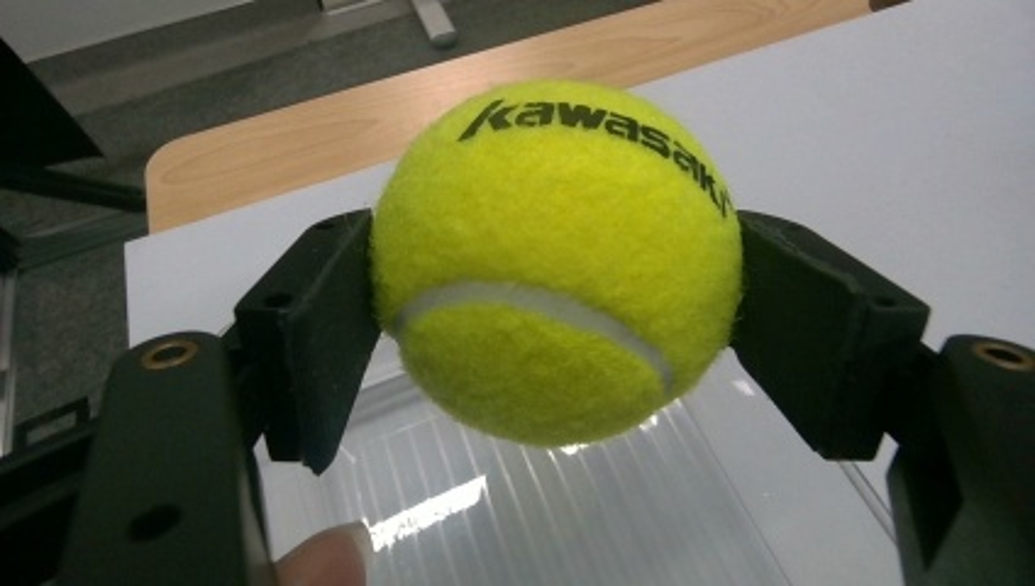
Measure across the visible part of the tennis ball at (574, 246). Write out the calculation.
True size ≈ 6.7 cm
Endpoints: (404, 360), (707, 158)
Size in pixels = √((707 - 404)² + (360 - 158)²) = 364 px
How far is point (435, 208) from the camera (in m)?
0.09
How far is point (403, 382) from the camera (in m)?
0.23
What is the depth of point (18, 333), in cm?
100.6
